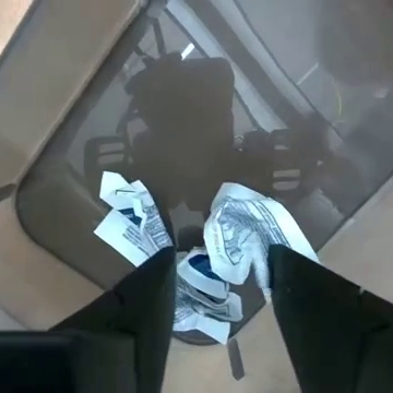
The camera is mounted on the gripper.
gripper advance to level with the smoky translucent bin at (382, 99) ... 48 mm
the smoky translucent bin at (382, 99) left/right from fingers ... Right 67 mm
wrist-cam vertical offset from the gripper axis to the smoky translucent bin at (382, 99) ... Up 44 mm
